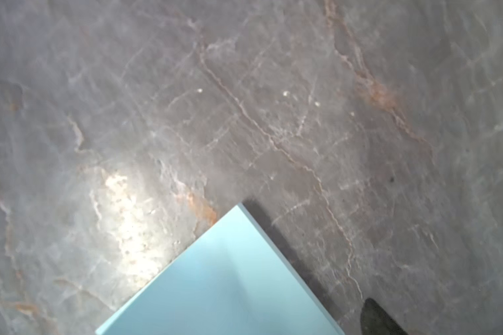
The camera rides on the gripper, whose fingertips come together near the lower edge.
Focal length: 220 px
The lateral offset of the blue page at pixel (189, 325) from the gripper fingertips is 3 centimetres to the left.
